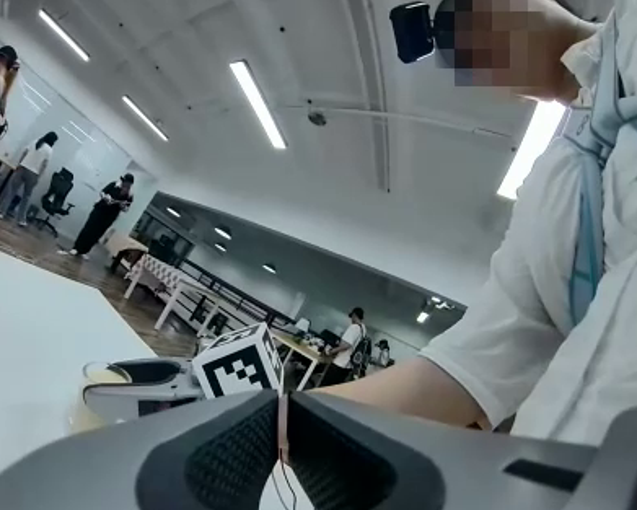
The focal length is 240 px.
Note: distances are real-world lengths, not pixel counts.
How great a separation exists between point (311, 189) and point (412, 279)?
2.147 meters

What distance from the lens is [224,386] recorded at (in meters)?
0.179

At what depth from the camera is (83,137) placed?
3.391 m

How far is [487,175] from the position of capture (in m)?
2.612

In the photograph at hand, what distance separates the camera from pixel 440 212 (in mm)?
3419

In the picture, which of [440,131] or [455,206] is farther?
[455,206]

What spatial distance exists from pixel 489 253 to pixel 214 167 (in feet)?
17.316

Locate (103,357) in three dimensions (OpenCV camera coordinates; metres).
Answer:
(-0.425, 0.201, 0.354)

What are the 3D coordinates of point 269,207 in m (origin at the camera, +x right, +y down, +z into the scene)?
(-0.842, -0.839, 4.233)

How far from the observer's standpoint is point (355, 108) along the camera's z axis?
9.366 ft

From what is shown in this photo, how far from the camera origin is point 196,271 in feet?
15.974

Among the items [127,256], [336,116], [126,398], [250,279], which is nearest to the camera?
[126,398]

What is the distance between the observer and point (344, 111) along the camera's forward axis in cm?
236.0

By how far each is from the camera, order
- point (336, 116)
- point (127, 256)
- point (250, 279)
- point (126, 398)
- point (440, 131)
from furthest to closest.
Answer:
point (250, 279) → point (127, 256) → point (336, 116) → point (440, 131) → point (126, 398)

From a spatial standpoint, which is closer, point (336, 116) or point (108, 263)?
point (336, 116)

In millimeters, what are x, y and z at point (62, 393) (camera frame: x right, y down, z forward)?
(-354, 191, 203)

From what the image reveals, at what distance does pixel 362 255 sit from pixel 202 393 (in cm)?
344.6

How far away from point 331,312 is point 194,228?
3.625 meters

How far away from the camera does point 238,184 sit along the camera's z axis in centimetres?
460.3

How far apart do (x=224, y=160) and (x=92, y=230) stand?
2996 mm

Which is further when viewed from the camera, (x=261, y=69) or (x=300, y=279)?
(x=300, y=279)

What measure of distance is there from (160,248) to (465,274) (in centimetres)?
446.3

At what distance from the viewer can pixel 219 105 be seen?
3727mm
